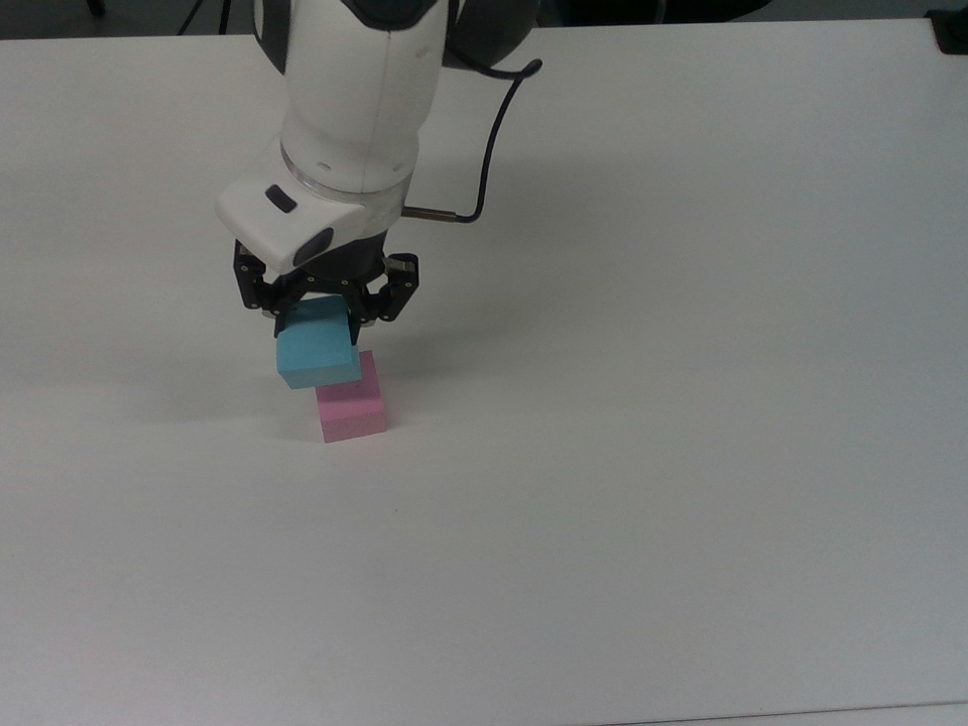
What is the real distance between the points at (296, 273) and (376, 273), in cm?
5.9
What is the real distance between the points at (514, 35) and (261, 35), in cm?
15.8
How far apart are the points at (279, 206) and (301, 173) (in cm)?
2.4
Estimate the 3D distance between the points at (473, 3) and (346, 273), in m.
0.194
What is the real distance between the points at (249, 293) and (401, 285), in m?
0.117
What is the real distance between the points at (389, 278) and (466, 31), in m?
0.199
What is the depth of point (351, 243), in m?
0.598
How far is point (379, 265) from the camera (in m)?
0.664
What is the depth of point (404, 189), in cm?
57.0
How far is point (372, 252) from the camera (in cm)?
62.2
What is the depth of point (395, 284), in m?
0.684
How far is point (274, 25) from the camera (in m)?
0.518
